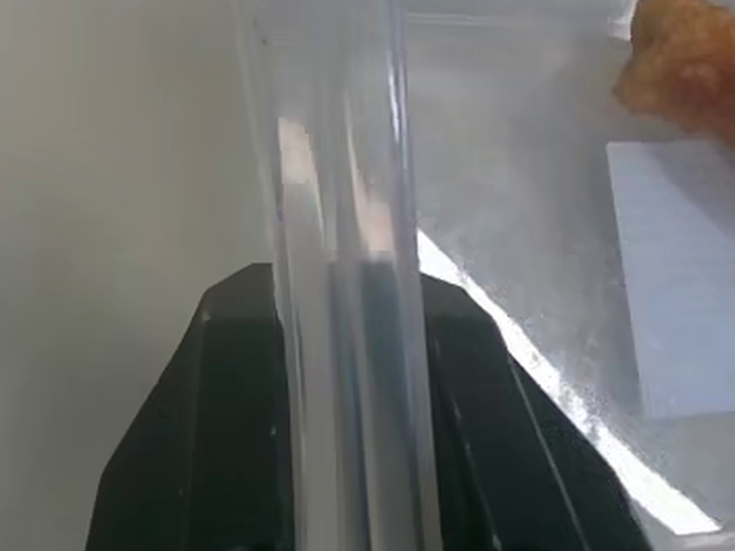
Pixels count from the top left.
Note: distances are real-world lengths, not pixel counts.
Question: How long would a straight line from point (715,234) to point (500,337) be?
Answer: 8.0 centimetres

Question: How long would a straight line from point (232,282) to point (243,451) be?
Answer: 2.1 centimetres

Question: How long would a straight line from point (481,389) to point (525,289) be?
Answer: 6.3 centimetres

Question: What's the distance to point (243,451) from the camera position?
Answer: 6.3 centimetres

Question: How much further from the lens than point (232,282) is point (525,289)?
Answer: 5.2 centimetres

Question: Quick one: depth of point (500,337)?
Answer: 7.7 centimetres

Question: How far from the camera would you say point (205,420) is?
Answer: 6.5 centimetres

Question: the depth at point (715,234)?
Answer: 14.2 centimetres

